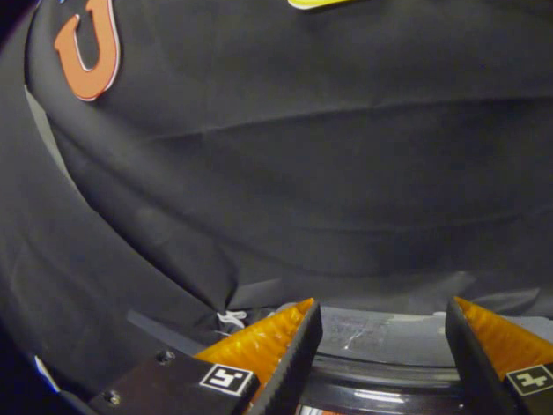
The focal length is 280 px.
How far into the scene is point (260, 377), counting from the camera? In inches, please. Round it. 3 inches
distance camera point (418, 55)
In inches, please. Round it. 10 inches
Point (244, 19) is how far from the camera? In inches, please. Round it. 12 inches
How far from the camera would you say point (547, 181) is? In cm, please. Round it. 31 centimetres
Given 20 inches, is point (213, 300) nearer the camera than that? no
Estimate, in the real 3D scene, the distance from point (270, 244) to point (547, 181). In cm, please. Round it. 64 centimetres
